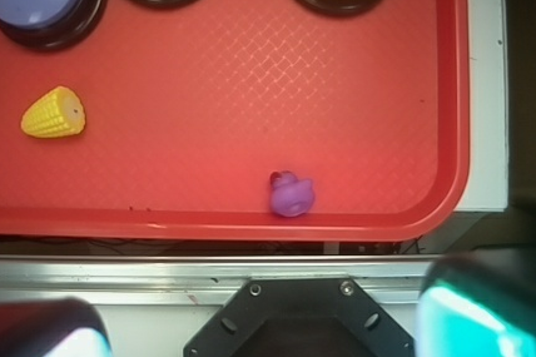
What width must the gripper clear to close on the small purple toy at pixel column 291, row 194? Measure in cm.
3.0 centimeters.
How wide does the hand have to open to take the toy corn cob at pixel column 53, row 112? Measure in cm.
3.7 centimeters.
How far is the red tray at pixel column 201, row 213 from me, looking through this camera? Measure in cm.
28.8 centimeters.
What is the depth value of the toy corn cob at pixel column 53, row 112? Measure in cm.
26.2 centimeters.
